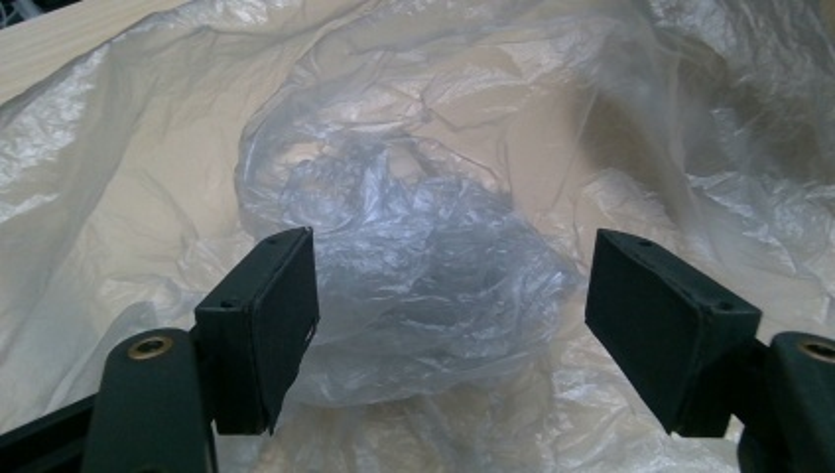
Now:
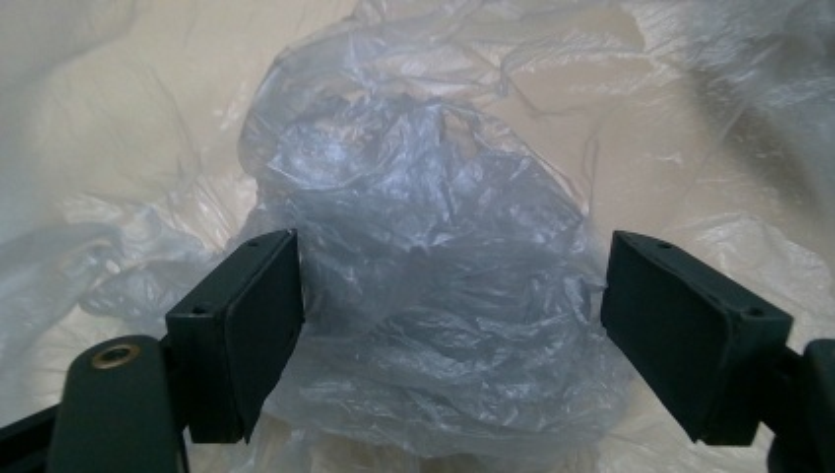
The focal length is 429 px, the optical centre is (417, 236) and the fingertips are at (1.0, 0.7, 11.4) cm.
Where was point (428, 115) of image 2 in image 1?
[380, 163]
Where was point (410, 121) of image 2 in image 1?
[373, 172]
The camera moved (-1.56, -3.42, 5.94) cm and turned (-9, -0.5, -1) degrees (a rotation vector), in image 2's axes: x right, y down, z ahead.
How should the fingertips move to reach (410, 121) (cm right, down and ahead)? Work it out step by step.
In image 1: (373, 172)
Lens distortion: small
Without the rotation = (373, 172) rotated by (9, 0.5, 1) degrees = (377, 100)
Parallax in x = 377 - 410 = -33 px
Pixels from centre = 377 - 417 = -40 px
Depth = (focal length * move right - pixels from centre * move ahead) / parallax = (429 * (-1.56) - (-40) * 5.94) / (-33) = (-669.24 - (-237.6)) / (-33) = -431.64 / (-33) = 13.1 cm
Right of the camera = (x - centre x) * depth / focal length = (410 - 417) * 13.1 / 429 = -0.2 cm
Down from the camera = (y - centre y) * depth / focal length = (121 - 236) * 13.1 / 429 = -3.5 cm
From the fingertips = (right, down, depth) - fingertips = (-0.2, -3.5, 13.1) - (1.0, 0.7, 11.4) = (-1.2, -4.2, 1.7) cm
Between the fingers? no
